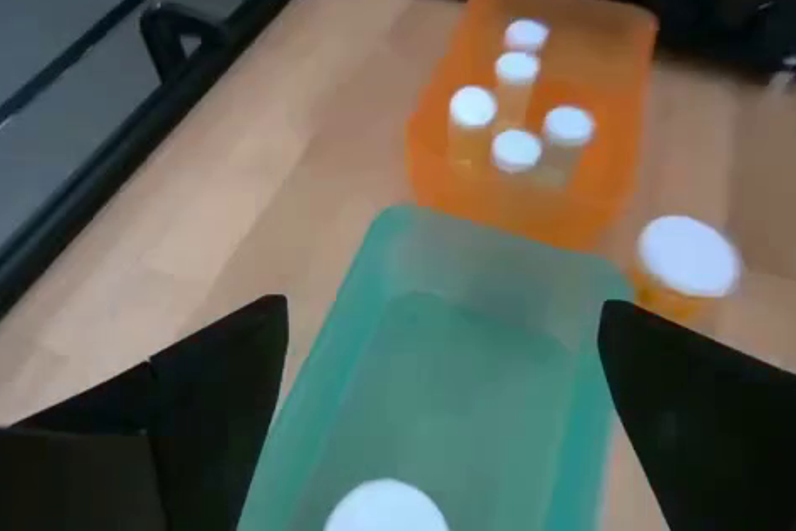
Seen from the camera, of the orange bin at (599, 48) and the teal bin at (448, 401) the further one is the orange bin.
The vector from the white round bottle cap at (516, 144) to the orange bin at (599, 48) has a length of 136 millimetres.
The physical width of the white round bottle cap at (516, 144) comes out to 27 millimetres.
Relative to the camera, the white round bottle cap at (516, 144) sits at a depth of 306 millimetres.
